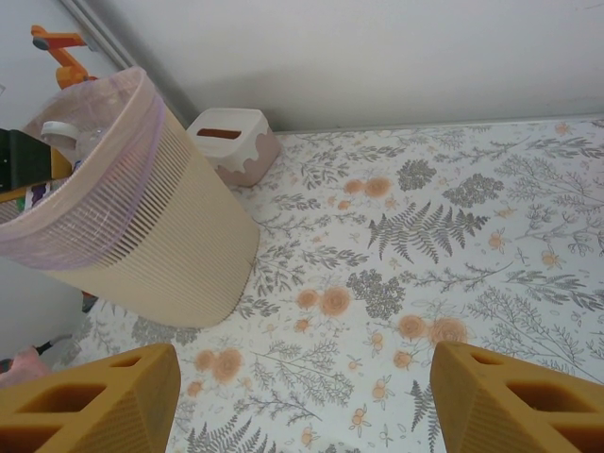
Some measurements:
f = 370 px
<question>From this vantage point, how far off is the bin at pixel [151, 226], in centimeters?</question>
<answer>Roughly 40.4 cm.</answer>
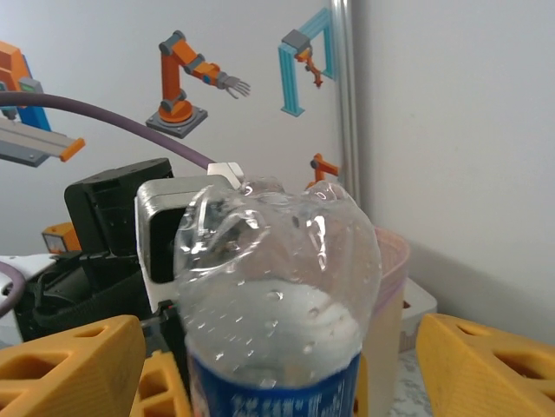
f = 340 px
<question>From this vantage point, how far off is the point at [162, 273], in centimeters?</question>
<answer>Roughly 15.3 cm.</answer>
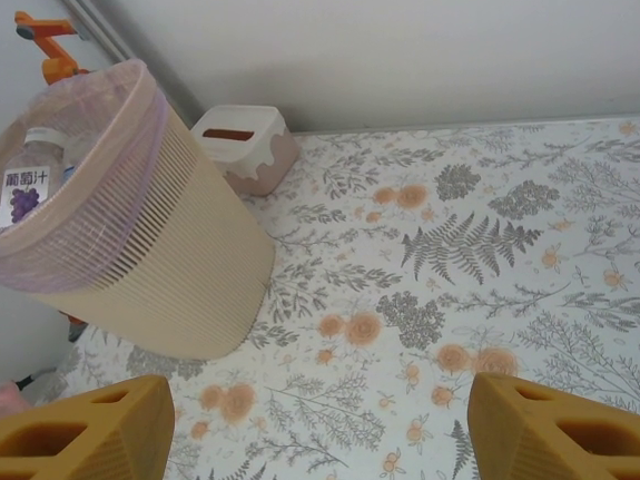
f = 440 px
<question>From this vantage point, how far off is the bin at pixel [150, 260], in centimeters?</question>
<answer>Roughly 42.1 cm.</answer>
